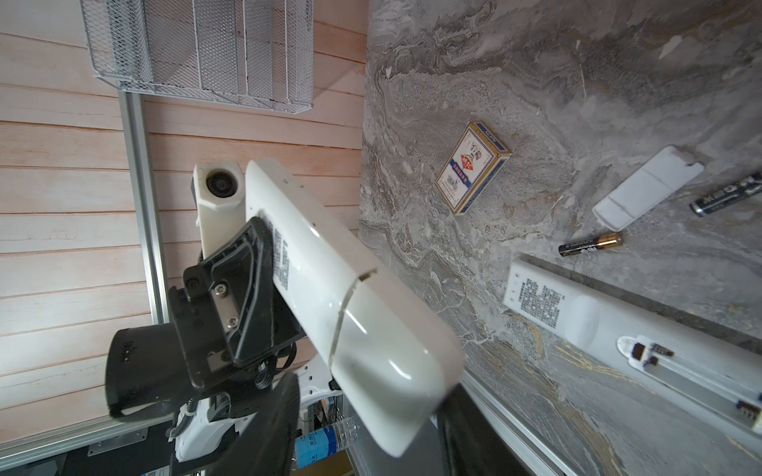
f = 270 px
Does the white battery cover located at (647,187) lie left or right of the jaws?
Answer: right
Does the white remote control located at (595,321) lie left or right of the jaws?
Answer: right
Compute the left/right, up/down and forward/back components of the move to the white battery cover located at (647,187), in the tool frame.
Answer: 208 mm to the right, 29 mm up and 122 mm forward
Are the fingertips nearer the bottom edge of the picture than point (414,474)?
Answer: no
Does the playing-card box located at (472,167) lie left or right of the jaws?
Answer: right
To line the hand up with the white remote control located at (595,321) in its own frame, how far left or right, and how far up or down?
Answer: 187 mm to the right and 66 mm down
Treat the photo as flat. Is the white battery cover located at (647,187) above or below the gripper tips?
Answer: above
